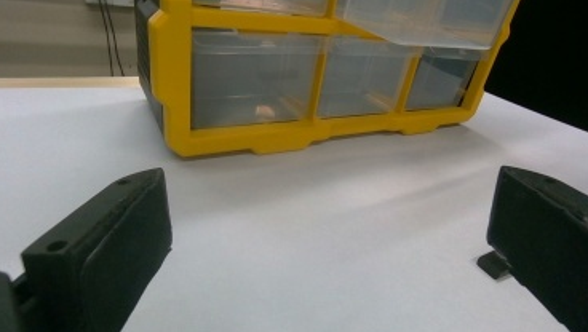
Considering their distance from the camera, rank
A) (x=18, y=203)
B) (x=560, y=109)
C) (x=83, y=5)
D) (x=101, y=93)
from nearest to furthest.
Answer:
(x=18, y=203) → (x=101, y=93) → (x=560, y=109) → (x=83, y=5)

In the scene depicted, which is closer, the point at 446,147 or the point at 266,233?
the point at 266,233

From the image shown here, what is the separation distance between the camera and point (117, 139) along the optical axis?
30.1 centimetres

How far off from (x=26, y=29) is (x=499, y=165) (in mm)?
1452

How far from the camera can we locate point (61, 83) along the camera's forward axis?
1.374 feet

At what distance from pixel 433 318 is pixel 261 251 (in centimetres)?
10.6

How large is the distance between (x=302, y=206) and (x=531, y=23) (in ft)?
3.73

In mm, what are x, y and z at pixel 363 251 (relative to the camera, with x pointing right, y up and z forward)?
(46, -56, 230)

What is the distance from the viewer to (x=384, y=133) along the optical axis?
0.40 meters

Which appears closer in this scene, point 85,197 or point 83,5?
point 85,197

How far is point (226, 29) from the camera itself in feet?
0.82

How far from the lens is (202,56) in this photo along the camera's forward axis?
25.9 cm

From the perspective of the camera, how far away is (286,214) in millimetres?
251

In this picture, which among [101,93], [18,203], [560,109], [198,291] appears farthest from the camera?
[560,109]

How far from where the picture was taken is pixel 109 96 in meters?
0.37

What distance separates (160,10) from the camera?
225mm

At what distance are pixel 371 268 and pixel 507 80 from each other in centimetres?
115.2

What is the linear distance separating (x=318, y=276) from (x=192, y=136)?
15.0 cm

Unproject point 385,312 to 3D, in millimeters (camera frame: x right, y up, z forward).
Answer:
(51, -81, 192)

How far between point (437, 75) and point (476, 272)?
0.825 ft

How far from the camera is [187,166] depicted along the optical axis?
28.3cm

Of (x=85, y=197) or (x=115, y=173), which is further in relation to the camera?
(x=115, y=173)

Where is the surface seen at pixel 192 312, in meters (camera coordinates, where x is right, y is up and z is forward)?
(-0.051, -0.073, 0.174)
